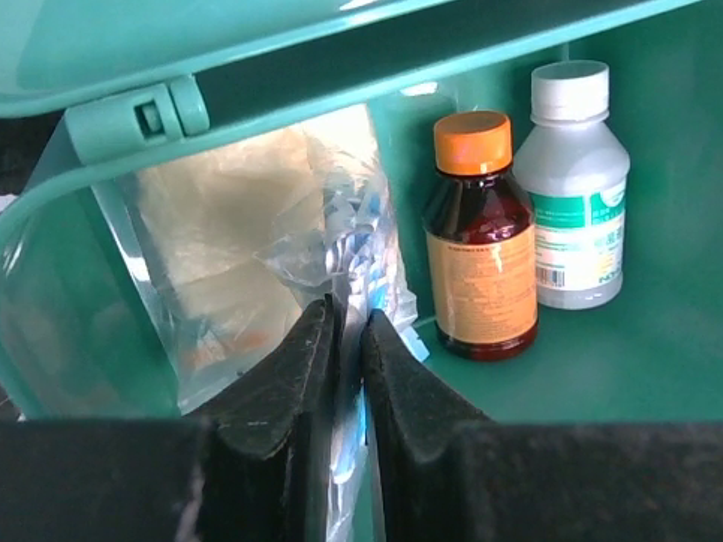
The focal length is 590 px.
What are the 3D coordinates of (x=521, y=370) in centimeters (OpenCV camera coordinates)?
(6.6, 4.1, 24.5)

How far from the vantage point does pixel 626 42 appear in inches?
8.63

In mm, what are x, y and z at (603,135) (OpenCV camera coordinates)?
(94, -53, 225)

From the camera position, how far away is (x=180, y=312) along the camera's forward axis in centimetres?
19.1

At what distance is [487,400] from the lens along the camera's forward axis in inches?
9.35

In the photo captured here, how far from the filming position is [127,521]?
3.1cm

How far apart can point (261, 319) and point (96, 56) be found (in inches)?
4.64

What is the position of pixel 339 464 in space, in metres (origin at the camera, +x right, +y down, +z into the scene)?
(-0.005, 0.042, 0.130)

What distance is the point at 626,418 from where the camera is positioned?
0.214 m

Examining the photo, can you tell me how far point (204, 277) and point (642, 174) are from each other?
0.574 ft

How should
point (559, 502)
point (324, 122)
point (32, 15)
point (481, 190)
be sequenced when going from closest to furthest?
point (559, 502), point (32, 15), point (324, 122), point (481, 190)

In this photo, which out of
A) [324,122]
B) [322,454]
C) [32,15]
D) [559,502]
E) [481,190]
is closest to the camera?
[559,502]

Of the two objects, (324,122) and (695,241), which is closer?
(324,122)

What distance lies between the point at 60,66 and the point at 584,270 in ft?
0.704

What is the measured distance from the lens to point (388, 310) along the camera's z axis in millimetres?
144

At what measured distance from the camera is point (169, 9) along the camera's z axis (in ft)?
0.296

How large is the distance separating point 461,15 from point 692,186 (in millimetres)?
139

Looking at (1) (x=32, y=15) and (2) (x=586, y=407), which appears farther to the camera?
(2) (x=586, y=407)

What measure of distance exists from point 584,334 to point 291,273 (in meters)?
0.155

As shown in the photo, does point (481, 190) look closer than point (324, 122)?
No

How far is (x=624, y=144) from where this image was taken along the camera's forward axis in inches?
9.32

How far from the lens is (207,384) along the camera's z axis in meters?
0.189
